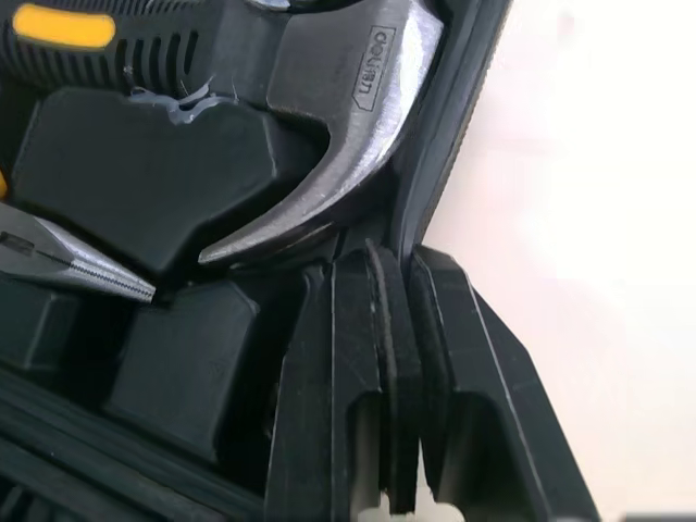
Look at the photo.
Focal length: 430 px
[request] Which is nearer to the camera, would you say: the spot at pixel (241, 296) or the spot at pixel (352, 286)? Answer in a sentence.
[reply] That's the spot at pixel (352, 286).
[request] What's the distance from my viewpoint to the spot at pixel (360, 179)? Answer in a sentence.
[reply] It's 0.093 m away.
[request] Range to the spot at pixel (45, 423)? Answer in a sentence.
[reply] Its depth is about 0.098 m.
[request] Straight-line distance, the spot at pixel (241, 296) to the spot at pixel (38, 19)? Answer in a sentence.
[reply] That's roughly 0.104 m.
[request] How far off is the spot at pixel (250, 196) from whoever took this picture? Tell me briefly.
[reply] Maybe 0.100 m.
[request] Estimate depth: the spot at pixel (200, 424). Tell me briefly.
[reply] Around 0.092 m.
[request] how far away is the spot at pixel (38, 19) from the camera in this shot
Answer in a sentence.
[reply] It's roughly 0.122 m from the lens.
